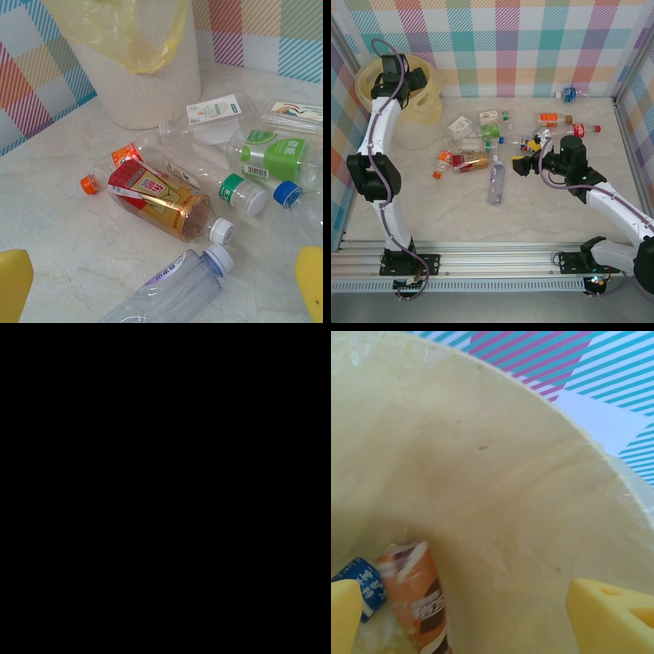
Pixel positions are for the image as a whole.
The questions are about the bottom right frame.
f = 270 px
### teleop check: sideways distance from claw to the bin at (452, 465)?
left 0.3 inches

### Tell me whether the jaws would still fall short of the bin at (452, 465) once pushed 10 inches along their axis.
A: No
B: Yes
A

